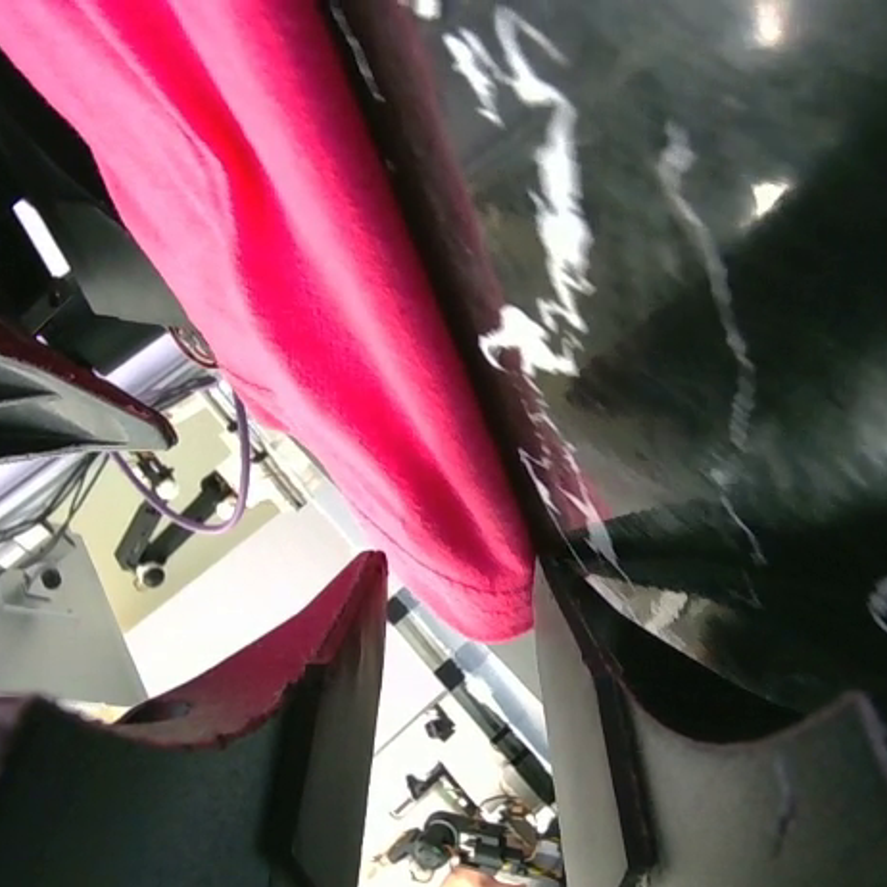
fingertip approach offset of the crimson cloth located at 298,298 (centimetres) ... 2.0
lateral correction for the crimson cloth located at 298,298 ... left
